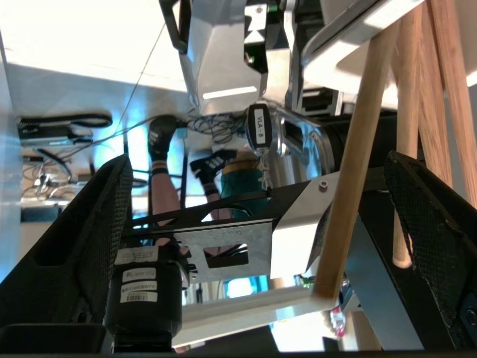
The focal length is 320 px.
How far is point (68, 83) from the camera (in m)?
1.01
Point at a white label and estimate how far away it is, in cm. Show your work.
Pixel: (135, 274)
Endpoints: (122, 276), (155, 272)
Size in the image = √((155 - 122)² + (276 - 272)²) = 33 px
True size ≈ 3.6 cm
Distance from the camera = focal length · true size / size in the image = 320 · 3.6 / 33 = 34.9 cm
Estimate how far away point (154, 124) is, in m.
1.28
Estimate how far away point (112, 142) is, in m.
1.43
